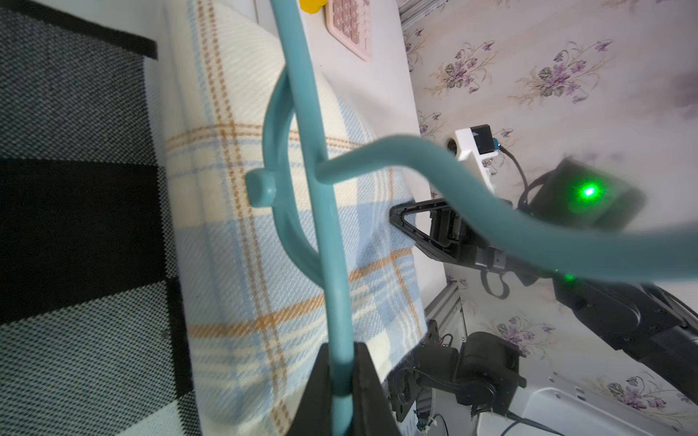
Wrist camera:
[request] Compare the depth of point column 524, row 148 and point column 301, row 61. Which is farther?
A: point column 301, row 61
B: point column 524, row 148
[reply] B: point column 524, row 148
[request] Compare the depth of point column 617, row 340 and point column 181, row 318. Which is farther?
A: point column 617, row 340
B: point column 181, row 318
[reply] A: point column 617, row 340
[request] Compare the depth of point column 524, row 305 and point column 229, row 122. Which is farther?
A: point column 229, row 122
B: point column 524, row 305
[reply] B: point column 524, row 305
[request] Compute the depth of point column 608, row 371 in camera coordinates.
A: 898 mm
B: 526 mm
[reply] B: 526 mm
